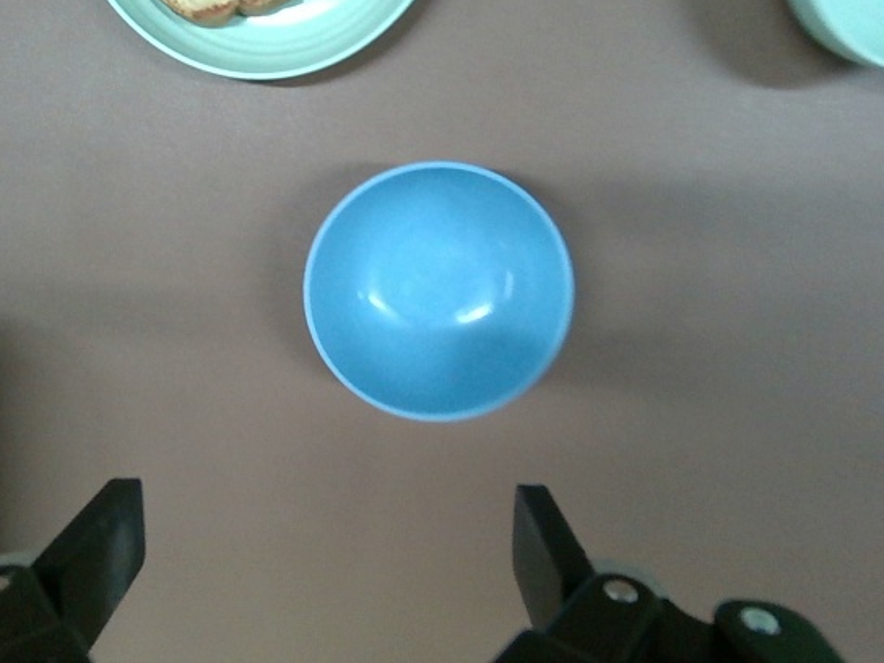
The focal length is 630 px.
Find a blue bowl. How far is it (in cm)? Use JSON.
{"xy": [437, 285], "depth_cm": 36.1}
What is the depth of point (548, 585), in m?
0.120
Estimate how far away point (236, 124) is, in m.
0.361
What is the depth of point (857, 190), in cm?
34.1
